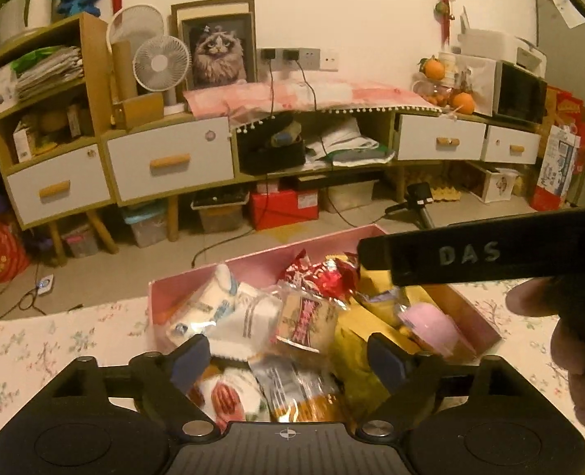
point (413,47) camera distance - 110.0 centimeters
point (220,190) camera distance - 97.1 centimeters
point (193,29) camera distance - 84.8 centimeters
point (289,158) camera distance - 93.4 centimeters
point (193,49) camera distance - 89.1 centimeters
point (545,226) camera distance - 7.1 centimeters
